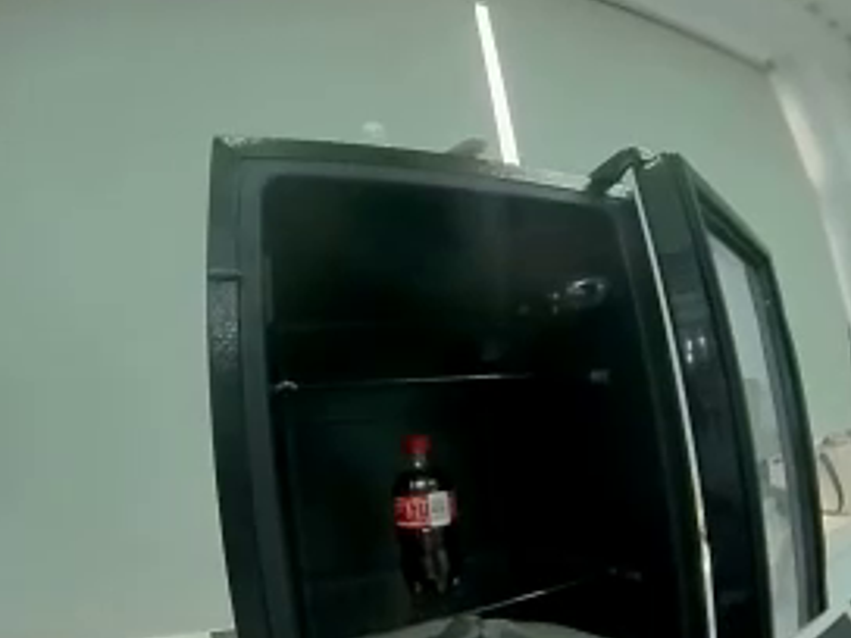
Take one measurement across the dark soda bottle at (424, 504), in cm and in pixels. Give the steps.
Actual span ≈ 16.1 cm
Endpoints: (419, 435), (431, 597)
Apparent span = √((431 - 419)² + (597 - 435)²) = 162 px
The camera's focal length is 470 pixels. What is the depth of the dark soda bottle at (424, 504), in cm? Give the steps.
Depth = focal length × actual span / apparent span = 470 × 16.1 / 162 = 46.7 cm
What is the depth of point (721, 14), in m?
1.619
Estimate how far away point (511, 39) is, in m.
1.359
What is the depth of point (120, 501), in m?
0.809
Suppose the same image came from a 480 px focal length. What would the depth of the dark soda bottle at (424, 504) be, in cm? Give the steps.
Depth = focal length × actual span / apparent span = 480 × 16.1 / 162 = 47.7 cm
